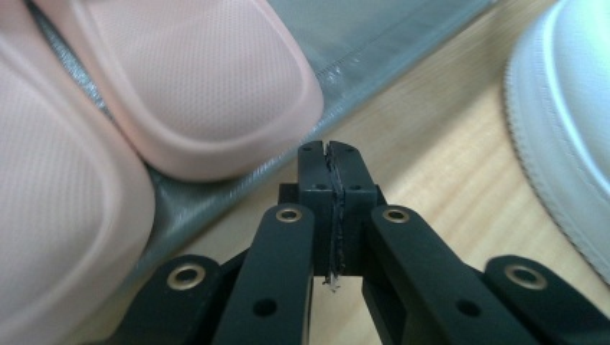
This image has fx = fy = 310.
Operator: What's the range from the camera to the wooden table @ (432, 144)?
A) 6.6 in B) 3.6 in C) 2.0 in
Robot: A
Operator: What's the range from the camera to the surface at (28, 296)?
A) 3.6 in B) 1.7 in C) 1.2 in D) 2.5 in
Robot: A
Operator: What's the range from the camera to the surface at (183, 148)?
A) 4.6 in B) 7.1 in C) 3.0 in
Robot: A
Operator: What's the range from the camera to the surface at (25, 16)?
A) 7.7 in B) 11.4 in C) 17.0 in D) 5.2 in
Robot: D
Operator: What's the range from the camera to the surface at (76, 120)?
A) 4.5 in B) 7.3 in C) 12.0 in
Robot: A
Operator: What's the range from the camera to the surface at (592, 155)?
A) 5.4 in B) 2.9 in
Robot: A
